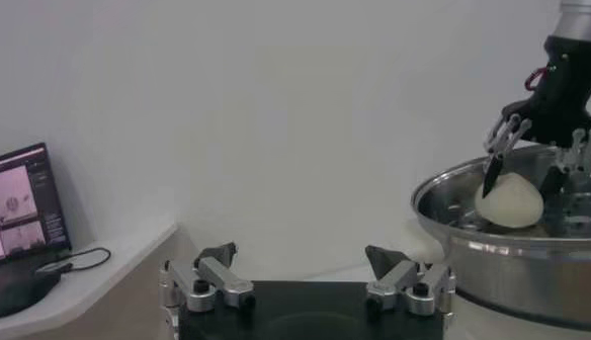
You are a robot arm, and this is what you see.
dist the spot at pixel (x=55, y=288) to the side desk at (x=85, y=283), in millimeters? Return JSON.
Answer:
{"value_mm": 65}
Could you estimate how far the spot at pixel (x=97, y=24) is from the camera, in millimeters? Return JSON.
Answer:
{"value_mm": 709}
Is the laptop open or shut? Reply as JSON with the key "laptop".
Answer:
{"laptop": "open"}
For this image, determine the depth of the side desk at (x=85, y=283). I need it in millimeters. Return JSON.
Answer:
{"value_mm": 508}
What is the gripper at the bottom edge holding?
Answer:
Nothing; its jaws are empty.
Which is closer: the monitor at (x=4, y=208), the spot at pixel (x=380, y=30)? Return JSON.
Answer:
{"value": "spot at pixel (x=380, y=30)"}
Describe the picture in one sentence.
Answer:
A robot gripper's open jaws are at the bottom edge, with a second robot arm on the right over a pale bun in a metal steamer pan, and a laptop on a white surface at the left against a plain wall.
